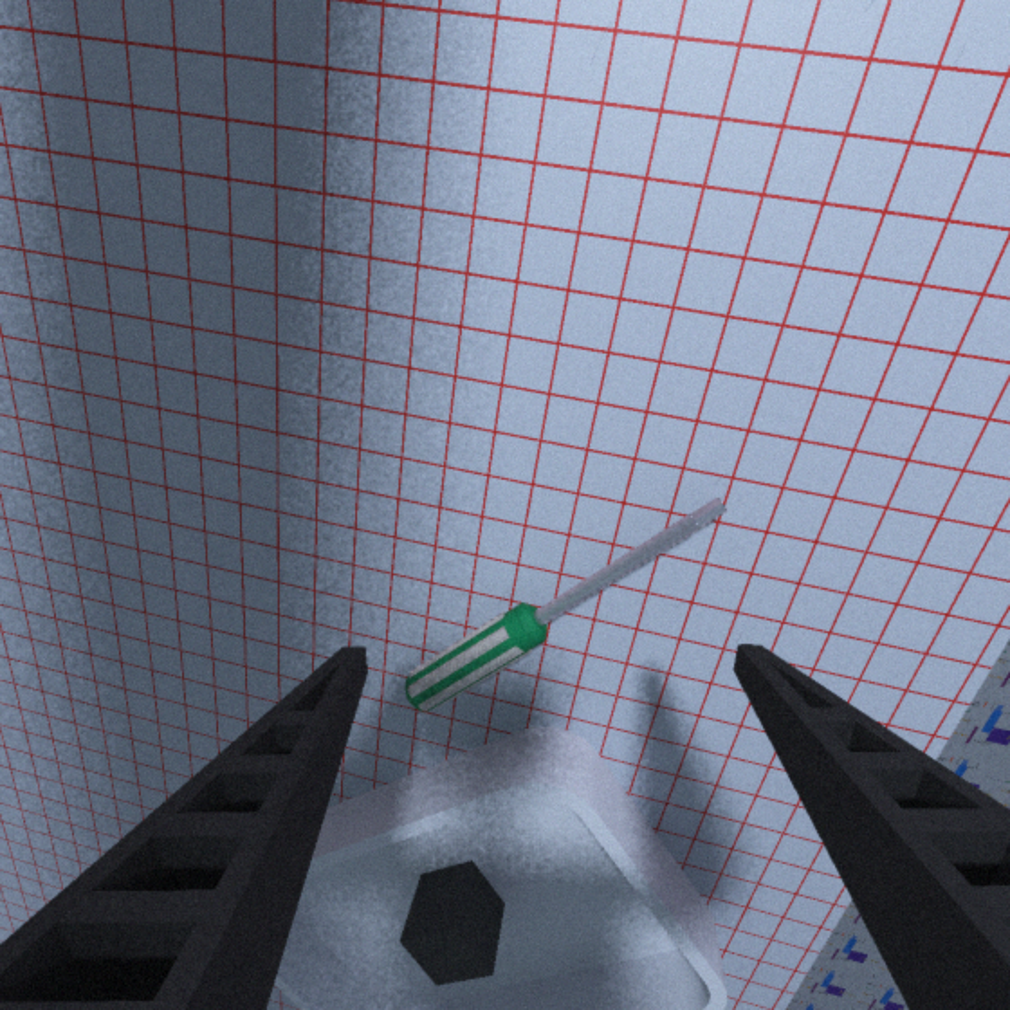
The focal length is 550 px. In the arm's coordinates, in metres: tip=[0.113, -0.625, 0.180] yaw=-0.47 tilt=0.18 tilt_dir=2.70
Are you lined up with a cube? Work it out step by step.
Cube: pixel (453, 924)
Going straight down, the gripper lands at: (572, 518)
Error right in the image ~ -0.042 m
Error up in the image ~ -0.177 m
Image right, in the arm's axes = (cos(yaw), sin(yaw)) = (cos(-0.47), sin(-0.47)) = (0.892, -0.453)
Image up, in the arm's axes = (-sin(yaw), cos(yaw)) = (0.453, 0.892)
Move = error right * image right + error up * image up = -0.042 * (0.892, -0.453) + (-0.177) * (0.453, 0.892) = (-0.118, -0.139) m
Goal = tip + move = (0.113, -0.625) + (-0.118, -0.139) = (-0.005, -0.764) m
Length of the move = sqrt((-0.118)**2 + (-0.139)**2) = 0.182 m
Lined up (within 0.02 m)? 0.182 >= 0.02, so no
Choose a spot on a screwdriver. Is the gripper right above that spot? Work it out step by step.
Screwdriver: pixel (531, 623)
Going straight down, the gripper lands at: (572, 518)
Error right in the image ~ -0.012 m
Error up in the image ~ -0.035 m
Image right, in the arm's axes = (cos(yaw), sin(yaw)) = (cos(-0.47), sin(-0.47)) = (0.892, -0.453)
Image up, in the arm's axes = (-sin(yaw), cos(yaw)) = (0.453, 0.892)
Move = error right * image right + error up * image up = -0.012 * (0.892, -0.453) + (-0.035) * (0.453, 0.892) = (-0.027, -0.026) m
Goal = tip + move = (0.113, -0.625) + (-0.027, -0.026) = (0.086, -0.651) m
Length of the move = sqrt((-0.027)**2 + (-0.026)**2) = 0.037 m
Lined up (within 0.02 m)? 0.037 >= 0.02, so no
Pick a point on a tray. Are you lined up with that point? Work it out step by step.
Tray: pixel (531, 866)
Going straight down, the gripper lands at: (572, 518)
Error right in the image ~ -0.013 m
Error up in the image ~ -0.174 m
Image right, in the arm's axes = (cos(yaw), sin(yaw)) = (cos(-0.47), sin(-0.47)) = (0.892, -0.453)
Image up, in the arm's axes = (-sin(yaw), cos(yaw)) = (0.453, 0.892)
Move = error right * image right + error up * image up = -0.013 * (0.892, -0.453) + (-0.174) * (0.453, 0.892) = (-0.090, -0.149) m
Goal = tip + move = (0.113, -0.625) + (-0.090, -0.149) = (0.023, -0.774) m
Length of the move = sqrt((-0.090)**2 + (-0.149)**2) = 0.174 m
Lined up (within 0.02 m)? 0.174 >= 0.02, so no
